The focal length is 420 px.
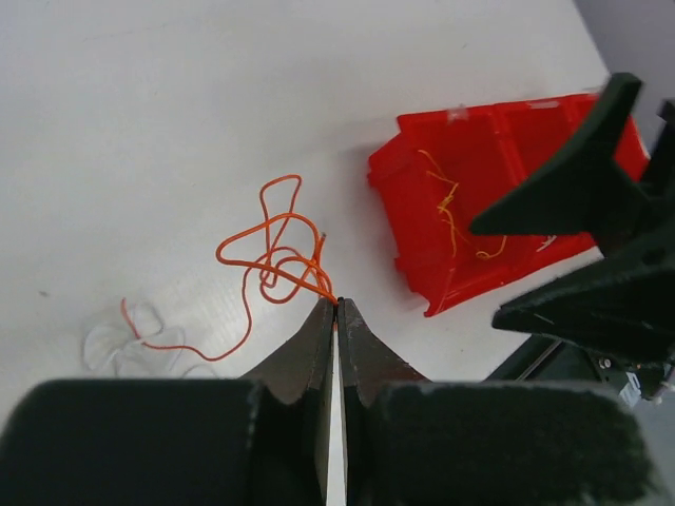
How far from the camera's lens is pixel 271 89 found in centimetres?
39.5

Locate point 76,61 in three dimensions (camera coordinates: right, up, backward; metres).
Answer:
(-0.209, 0.157, -0.325)

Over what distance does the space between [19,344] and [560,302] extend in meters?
0.34

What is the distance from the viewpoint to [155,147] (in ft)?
1.11

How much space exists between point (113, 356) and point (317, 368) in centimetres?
27.2

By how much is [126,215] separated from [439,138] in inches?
11.24

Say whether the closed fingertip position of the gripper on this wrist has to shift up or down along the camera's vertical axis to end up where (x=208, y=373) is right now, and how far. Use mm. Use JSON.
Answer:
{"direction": "down", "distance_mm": 73}

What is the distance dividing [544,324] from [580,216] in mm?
101

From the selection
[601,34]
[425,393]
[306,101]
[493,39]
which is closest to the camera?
[425,393]

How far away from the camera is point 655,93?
0.66 metres

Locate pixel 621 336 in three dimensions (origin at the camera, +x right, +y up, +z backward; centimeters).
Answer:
(13.8, -3.8, -20.1)

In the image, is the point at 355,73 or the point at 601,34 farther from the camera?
the point at 601,34

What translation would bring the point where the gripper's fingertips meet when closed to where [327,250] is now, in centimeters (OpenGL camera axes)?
(-1.0, 2.6, -23.9)

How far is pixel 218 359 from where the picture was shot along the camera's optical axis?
330mm

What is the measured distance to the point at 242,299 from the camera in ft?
1.14

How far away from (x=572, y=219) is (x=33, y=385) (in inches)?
14.84

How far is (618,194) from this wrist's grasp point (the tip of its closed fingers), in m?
0.20

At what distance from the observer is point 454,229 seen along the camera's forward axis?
0.45 meters

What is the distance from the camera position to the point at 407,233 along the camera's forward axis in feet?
1.29

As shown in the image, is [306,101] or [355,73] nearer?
[306,101]

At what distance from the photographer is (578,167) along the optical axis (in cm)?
24.7

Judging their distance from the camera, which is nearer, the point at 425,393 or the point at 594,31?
the point at 425,393

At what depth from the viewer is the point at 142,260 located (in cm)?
31.9

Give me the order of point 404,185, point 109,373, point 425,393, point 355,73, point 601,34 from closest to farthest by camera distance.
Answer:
point 425,393
point 109,373
point 404,185
point 355,73
point 601,34

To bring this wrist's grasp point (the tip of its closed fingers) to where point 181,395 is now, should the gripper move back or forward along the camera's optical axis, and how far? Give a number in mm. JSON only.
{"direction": "back", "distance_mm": 116}

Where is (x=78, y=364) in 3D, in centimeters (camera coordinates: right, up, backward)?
(-18.4, -7.4, -28.9)

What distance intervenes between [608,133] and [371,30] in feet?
1.04
